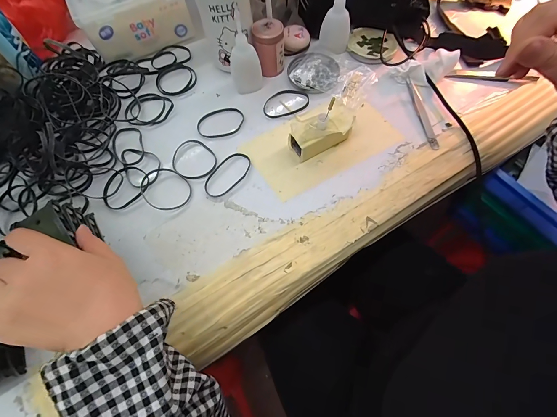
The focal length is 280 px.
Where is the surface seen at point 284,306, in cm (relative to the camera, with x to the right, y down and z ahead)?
(0.7, 10.9, 30.9)

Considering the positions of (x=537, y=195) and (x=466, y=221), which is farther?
(x=466, y=221)

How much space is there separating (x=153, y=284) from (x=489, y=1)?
2.273 ft

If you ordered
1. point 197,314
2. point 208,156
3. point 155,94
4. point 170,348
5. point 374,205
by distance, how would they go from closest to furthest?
point 170,348, point 197,314, point 374,205, point 208,156, point 155,94

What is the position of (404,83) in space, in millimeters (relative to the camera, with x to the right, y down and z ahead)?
(191, -189, 419)

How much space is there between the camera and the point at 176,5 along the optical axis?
43.0cm

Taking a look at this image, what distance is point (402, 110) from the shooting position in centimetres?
39.8

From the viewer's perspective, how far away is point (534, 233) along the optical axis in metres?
0.474

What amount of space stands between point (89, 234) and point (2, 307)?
0.091 metres

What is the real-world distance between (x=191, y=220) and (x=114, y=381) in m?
0.186

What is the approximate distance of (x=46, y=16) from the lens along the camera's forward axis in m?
0.451

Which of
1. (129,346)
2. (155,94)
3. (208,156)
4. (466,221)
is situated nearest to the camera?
(129,346)

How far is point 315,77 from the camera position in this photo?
0.424m

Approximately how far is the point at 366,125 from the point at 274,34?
18.0 centimetres

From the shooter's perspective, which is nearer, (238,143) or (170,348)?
(170,348)

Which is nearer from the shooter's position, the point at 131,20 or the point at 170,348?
the point at 170,348

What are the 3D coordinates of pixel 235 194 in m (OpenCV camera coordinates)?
(-0.055, -0.018, 0.354)

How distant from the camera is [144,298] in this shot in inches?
12.00

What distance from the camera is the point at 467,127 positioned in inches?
14.66

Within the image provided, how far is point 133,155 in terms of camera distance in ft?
1.252

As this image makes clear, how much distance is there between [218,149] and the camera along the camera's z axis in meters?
0.381

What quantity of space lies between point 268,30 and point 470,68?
0.313m

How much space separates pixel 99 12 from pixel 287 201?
14.93 inches
